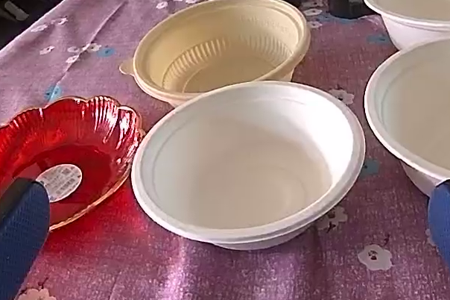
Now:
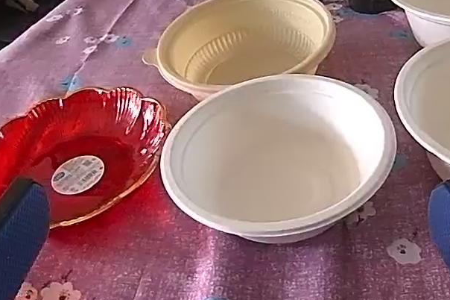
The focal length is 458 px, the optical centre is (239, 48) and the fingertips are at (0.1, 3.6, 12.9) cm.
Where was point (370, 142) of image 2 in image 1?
[340, 148]
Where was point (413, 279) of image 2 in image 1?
[383, 285]
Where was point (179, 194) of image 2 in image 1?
[148, 202]
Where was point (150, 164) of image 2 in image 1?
[124, 173]
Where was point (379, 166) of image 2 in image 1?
[347, 171]
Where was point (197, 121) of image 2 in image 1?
[168, 129]
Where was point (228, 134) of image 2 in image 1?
[199, 142]
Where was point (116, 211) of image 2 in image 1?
[91, 218]
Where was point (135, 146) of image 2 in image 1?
[112, 155]
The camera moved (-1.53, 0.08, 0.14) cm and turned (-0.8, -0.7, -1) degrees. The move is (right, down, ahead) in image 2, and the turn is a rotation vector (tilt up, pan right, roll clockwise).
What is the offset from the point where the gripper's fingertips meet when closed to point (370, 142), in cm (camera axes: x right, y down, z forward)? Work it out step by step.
Match in image 1: (340, 148)
Lens distortion: too large to triangulate
Estimated depth: about 25.3 cm
Right of the camera: about 7.6 cm
Down from the camera: about 5.4 cm
From the fingertips = (right, down, depth) - fingertips = (7.6, 5.4, 25.3) - (0.1, 3.6, 12.9) = (7.5, 1.8, 12.4) cm
Between the fingers? no
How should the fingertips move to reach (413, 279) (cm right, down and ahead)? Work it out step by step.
Match in image 1: (383, 285)
Lens distortion: too large to triangulate
Estimated depth: about 20.0 cm
Right of the camera: about 8.9 cm
Down from the camera: about 11.8 cm
From the fingertips = (right, down, depth) - fingertips = (8.9, 11.8, 20.0) - (0.1, 3.6, 12.9) = (8.8, 8.2, 7.1) cm
Between the fingers? no
